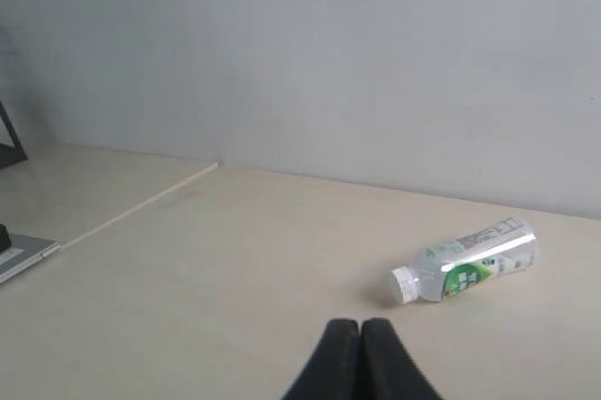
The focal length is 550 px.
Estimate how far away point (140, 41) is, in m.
1.112
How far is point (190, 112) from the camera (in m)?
1.140
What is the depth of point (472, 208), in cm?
83.1
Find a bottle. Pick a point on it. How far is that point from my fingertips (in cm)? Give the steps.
Where the fingertips would meet: pixel (363, 361), depth ≈ 12.0 cm
Bottle: pixel (449, 267), depth ≈ 61.4 cm
Forward = object depth - fingertip depth = 61.4 - 12.0 = 49.4 cm
Right of the fingertips ≈ 10.2 cm
Down from the fingertips ≈ 3.4 cm
Straight-line distance = sqrt(forward^2 + right^2 + down^2) = sqrt(49.4^2 + 10.2^2 + 3.4^2) = 50.6 cm
